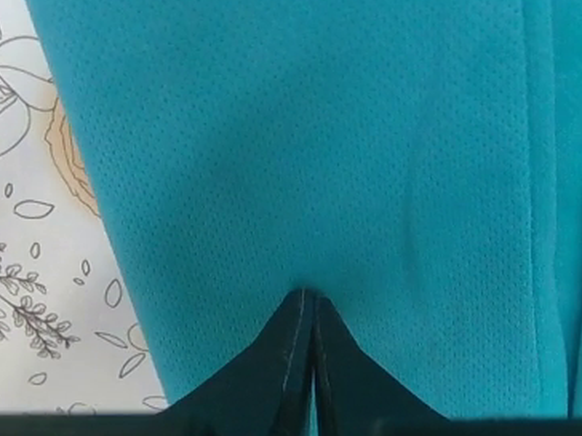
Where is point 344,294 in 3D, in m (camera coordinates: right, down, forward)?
(0.013, 0.018, 0.146)

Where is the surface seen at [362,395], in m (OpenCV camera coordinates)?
(0.010, 0.024, 0.084)

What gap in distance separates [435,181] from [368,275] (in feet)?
0.09

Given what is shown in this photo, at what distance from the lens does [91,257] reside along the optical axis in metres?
0.15

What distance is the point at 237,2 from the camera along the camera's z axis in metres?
0.12

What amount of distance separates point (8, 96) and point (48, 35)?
2.1 cm

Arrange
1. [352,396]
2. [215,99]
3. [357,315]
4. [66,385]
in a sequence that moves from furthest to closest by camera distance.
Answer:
1. [66,385]
2. [357,315]
3. [215,99]
4. [352,396]

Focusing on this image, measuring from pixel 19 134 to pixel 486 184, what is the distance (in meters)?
0.10

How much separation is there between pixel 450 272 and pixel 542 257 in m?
0.02

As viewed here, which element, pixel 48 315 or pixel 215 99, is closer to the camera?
pixel 215 99

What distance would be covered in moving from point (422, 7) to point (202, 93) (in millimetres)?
45

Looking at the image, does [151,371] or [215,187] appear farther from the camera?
[151,371]

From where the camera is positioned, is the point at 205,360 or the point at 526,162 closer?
the point at 526,162

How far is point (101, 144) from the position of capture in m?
0.13

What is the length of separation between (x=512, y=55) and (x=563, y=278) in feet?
0.18

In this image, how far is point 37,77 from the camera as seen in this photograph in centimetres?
13.3

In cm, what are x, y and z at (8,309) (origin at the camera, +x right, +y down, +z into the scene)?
(-7.3, 2.4, 16.3)

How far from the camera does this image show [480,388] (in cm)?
15.1

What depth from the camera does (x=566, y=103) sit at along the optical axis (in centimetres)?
12.2

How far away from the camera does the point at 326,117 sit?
12.8cm

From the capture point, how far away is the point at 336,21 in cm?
12.0

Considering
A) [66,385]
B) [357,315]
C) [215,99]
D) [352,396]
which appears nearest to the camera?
[352,396]

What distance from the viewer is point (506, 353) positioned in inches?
5.76
